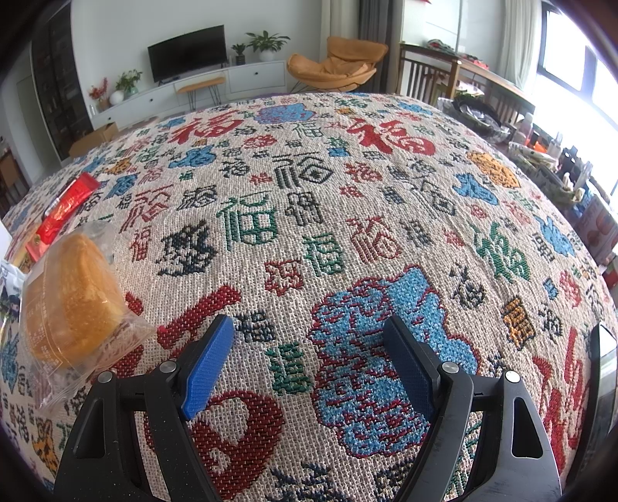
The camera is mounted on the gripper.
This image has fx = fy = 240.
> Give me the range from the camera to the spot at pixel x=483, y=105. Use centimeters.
46.7 cm
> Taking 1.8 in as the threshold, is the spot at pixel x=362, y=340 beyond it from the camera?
yes
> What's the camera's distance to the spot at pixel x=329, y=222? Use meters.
0.160 m
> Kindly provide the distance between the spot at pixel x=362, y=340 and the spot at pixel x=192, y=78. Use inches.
104.7 in
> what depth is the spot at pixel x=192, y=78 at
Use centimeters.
168.0 cm
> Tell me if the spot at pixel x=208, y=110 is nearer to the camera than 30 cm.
no
